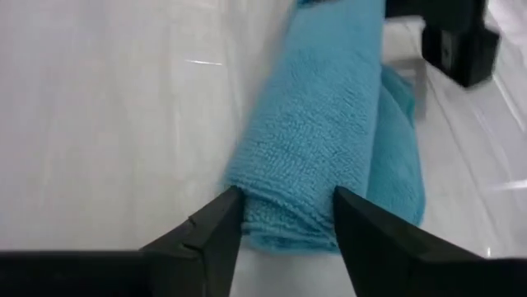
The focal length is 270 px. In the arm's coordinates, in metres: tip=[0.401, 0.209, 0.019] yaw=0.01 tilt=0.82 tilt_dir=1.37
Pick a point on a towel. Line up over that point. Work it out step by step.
Towel: pixel (328, 139)
Going straight down, the gripper lands at: (290, 194)
Offset right in the image ≈ 0.014 m
Offset up in the image ≈ 0.022 m
Image right, in the arm's axes = (cos(yaw), sin(yaw)) = (cos(0.01), sin(0.01)) = (1.000, 0.010)
Image up, in the arm's axes = (-sin(yaw), cos(yaw)) = (-0.010, 1.000)
Move = offset right × image right + offset up × image up = 0.014 × (1.000, 0.010) + 0.022 × (-0.010, 1.000) = (0.014, 0.022) m
New position = tip + move = (0.401, 0.209) + (0.014, 0.022) = (0.415, 0.231) m
Distance to move = √(0.014² + 0.022²) = 0.026 m
Lined up before moving (within 0.02 m)? 0.026 ≥ 0.02, so no
